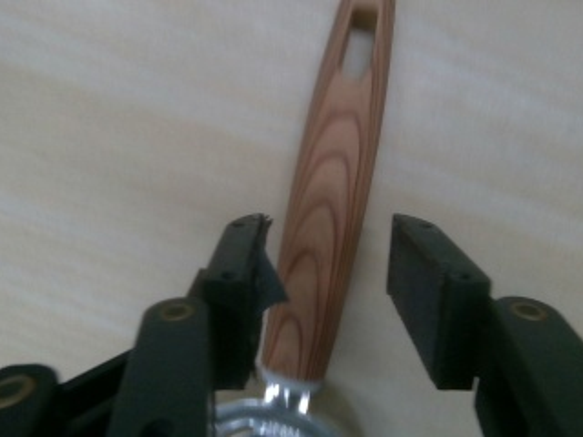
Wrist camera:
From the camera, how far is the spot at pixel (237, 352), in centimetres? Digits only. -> 7.5
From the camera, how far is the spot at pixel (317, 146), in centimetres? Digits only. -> 11.8
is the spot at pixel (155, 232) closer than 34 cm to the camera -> Yep
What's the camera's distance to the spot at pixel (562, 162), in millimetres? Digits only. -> 130
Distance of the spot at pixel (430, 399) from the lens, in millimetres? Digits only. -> 145
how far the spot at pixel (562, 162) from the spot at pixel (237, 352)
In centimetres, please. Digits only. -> 12.2
